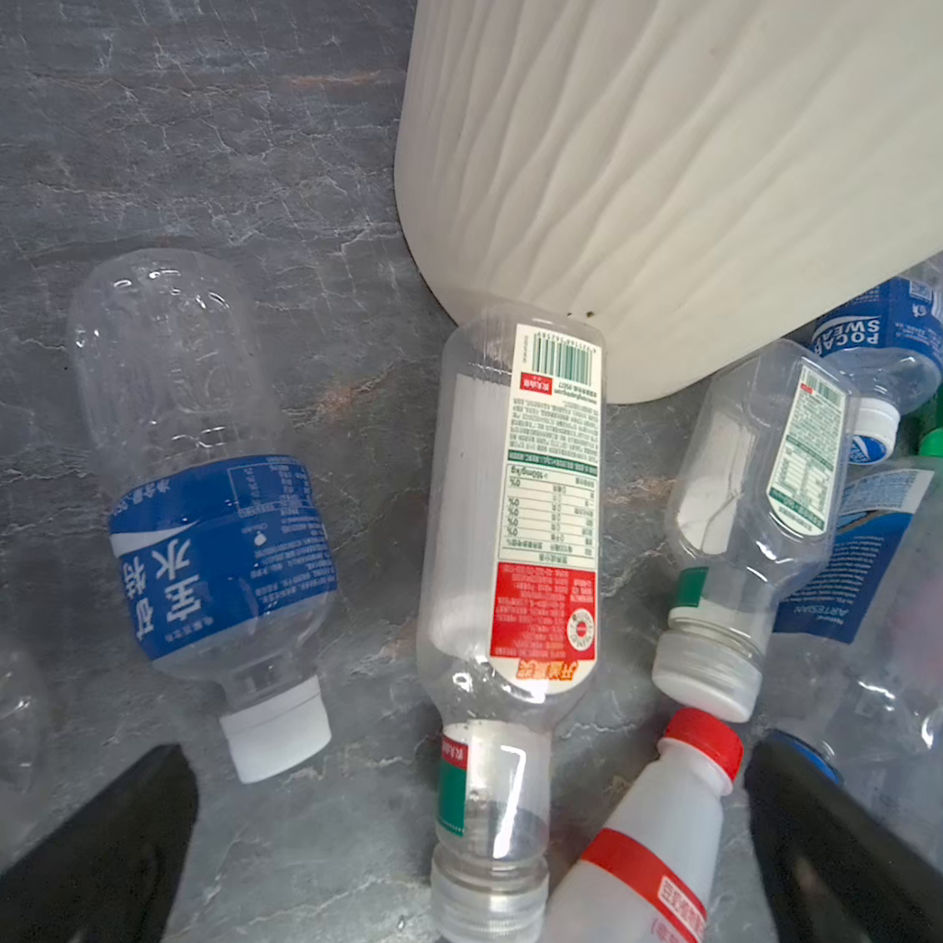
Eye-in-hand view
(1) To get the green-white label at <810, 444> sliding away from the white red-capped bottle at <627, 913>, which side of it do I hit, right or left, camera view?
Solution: left
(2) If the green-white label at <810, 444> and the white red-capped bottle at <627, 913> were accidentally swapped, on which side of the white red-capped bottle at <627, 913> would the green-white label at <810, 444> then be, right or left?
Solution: left
